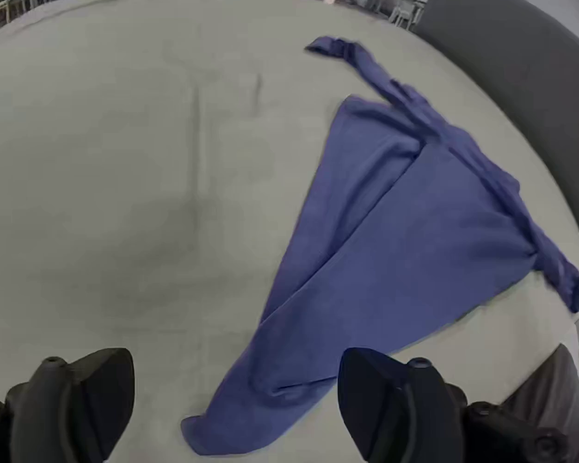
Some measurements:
Question: What's the camera depth reading for point (306, 77)?
A) 592 mm
B) 980 mm
C) 358 mm
Answer: C)

Question: Based on this photo, what's the distance between point (221, 45) and point (365, 20)?
A) 611 mm
B) 932 mm
C) 1420 mm
Answer: B)

Question: I'd like to know the distance between point (306, 77) and point (252, 90).
A) 112 mm
B) 33 mm
C) 18 mm
D) 61 mm
Answer: A)

